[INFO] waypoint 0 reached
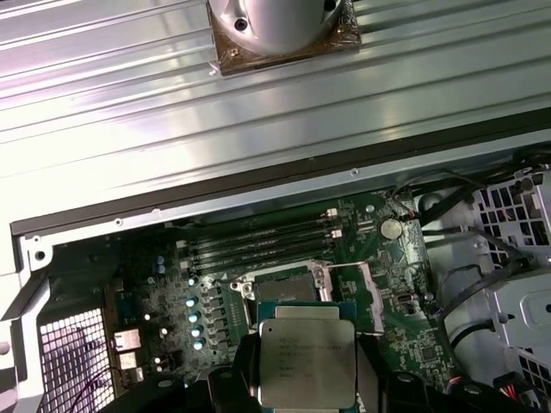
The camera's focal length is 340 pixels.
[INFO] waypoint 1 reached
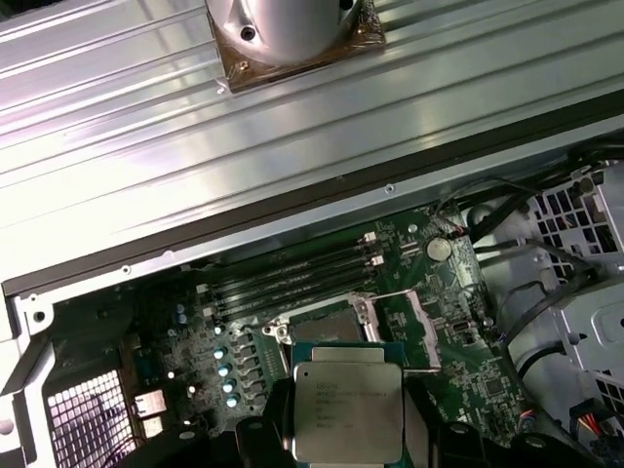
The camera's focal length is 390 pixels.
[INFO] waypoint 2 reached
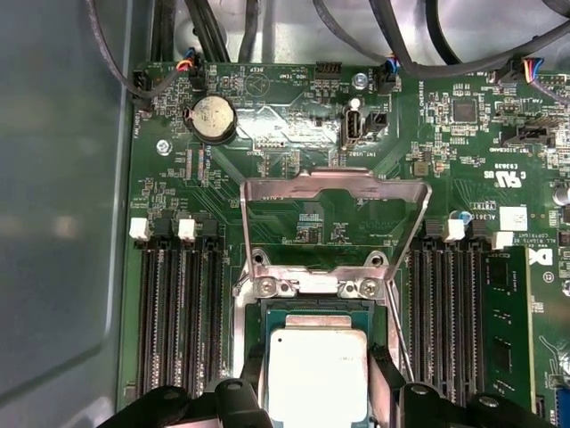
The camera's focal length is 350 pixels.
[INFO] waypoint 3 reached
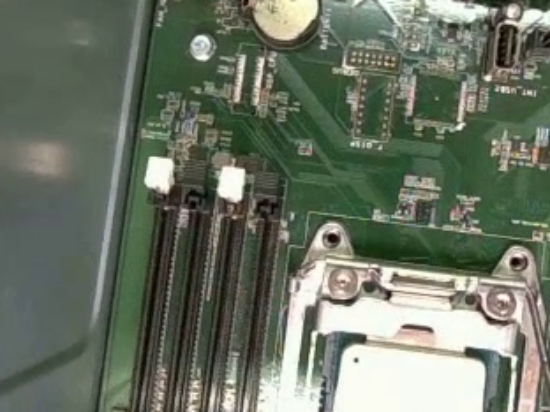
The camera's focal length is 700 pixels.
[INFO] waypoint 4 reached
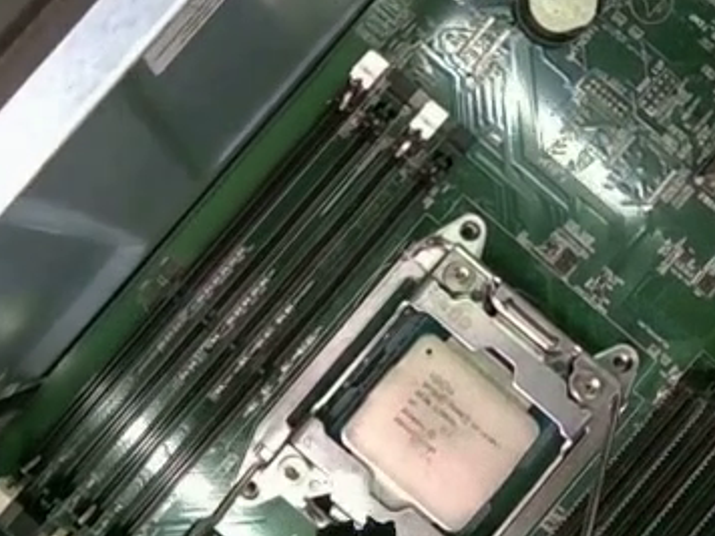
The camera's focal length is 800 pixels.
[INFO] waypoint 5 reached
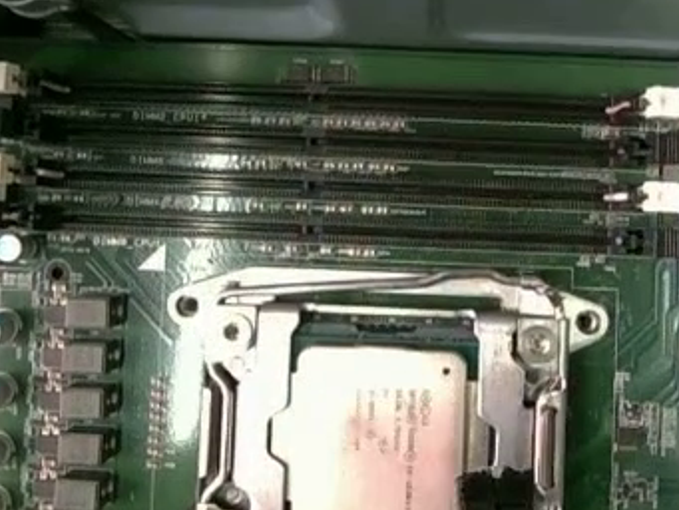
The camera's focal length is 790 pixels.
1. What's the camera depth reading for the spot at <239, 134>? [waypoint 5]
It's about 188 mm away.
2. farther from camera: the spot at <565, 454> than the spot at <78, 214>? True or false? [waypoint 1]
false
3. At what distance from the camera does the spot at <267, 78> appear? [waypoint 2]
It's roughly 173 mm from the lens.
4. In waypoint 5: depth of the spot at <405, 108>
Depth: 184 mm.
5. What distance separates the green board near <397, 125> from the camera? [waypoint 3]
Close to 207 mm.
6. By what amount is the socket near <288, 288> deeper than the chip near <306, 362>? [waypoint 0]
That's about 186 mm.
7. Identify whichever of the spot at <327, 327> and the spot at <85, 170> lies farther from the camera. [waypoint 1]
My answer is the spot at <85, 170>.
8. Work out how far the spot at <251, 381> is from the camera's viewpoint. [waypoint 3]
Roughly 208 mm.
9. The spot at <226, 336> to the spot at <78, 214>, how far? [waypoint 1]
I get 194 mm.
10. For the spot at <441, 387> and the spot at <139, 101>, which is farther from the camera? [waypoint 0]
It would be the spot at <139, 101>.
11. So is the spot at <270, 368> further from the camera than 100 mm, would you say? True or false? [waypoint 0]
true
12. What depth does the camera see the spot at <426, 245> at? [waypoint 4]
Approximately 220 mm.
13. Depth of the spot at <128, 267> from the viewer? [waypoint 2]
About 162 mm.
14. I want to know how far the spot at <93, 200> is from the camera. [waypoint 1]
It's roughly 376 mm from the lens.
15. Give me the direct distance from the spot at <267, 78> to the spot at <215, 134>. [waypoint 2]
Looks like 39 mm.
